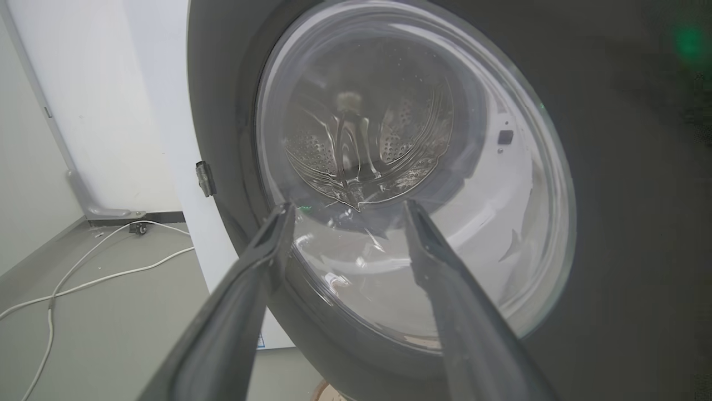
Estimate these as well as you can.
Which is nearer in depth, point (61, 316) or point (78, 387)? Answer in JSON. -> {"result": "point (78, 387)"}
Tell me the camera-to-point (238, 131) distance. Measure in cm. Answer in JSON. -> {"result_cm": 35.3}
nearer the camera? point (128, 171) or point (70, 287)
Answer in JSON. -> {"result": "point (70, 287)"}
